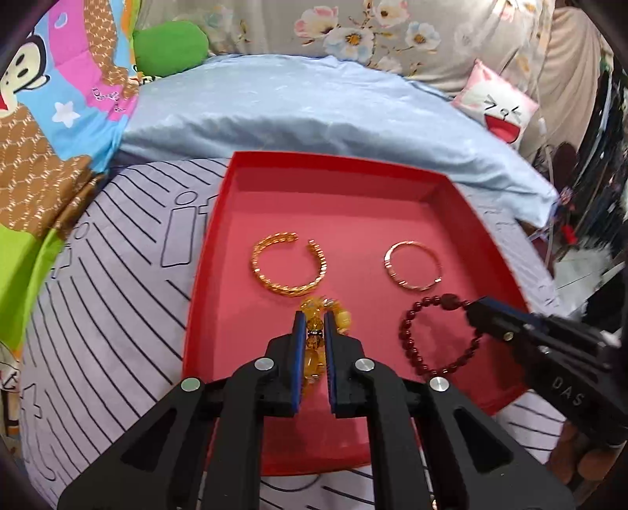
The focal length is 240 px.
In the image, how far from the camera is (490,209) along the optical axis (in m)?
0.316

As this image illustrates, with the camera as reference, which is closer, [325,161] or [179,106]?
[325,161]

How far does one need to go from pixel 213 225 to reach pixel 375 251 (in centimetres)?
13.9

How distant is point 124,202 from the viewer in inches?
8.45

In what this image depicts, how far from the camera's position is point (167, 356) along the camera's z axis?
5.18 inches

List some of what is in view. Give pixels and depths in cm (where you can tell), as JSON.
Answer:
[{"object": "shallow red tray", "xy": [338, 165], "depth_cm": 23.1}, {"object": "monkey-print quilt", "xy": [47, 118]}, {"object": "pink-and-white cartoon cushion", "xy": [499, 106]}, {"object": "yellow bead bracelet", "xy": [314, 337]}, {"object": "thin rose-gold bangle", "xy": [412, 265]}, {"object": "gold open cuff bracelet", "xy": [289, 264]}]

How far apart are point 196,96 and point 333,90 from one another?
1.019ft

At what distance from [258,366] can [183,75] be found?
2.944 ft

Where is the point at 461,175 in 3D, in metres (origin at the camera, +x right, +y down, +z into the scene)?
(0.303, -0.163, 0.410)

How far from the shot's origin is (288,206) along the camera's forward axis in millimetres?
234

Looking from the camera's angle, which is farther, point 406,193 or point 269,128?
point 269,128

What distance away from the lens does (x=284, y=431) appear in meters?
0.115

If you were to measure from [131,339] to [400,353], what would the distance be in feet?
0.649

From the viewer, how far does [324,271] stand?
0.606 ft

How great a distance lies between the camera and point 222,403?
0.067 m

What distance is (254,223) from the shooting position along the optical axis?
215 millimetres

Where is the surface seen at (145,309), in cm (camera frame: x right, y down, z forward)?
(-12.9, 4.2, 14.8)

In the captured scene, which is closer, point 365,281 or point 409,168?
point 365,281
